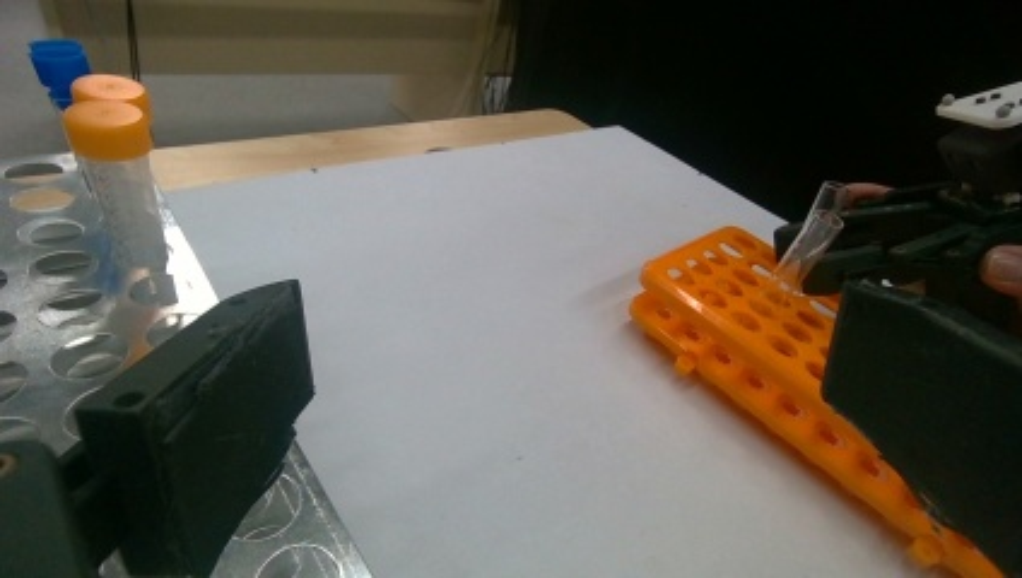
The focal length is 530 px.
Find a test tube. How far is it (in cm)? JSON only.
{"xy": [104, 124], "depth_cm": 15.5}
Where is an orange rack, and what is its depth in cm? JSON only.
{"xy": [743, 331], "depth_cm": 28.3}
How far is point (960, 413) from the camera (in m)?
0.07
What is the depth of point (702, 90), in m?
1.22
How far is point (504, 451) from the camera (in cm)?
24.9
